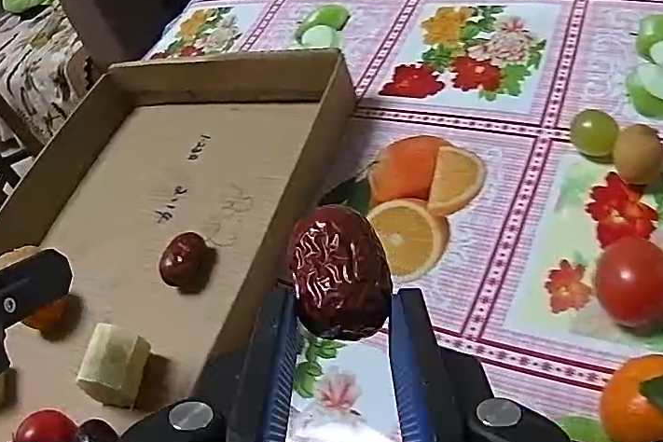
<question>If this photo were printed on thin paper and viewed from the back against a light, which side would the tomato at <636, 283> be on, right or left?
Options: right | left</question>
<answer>left</answer>
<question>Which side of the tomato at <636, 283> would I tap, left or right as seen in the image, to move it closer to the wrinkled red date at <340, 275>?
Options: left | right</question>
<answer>right</answer>
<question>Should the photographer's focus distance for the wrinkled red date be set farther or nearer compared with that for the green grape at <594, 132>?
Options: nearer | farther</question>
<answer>nearer</answer>
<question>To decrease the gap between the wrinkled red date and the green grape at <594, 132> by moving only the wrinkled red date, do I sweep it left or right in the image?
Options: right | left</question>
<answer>right</answer>
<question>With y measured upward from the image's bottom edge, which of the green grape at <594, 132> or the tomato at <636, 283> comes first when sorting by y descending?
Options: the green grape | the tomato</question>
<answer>the green grape</answer>
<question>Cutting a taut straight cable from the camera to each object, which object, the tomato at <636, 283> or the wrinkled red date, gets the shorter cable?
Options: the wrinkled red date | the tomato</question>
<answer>the wrinkled red date</answer>
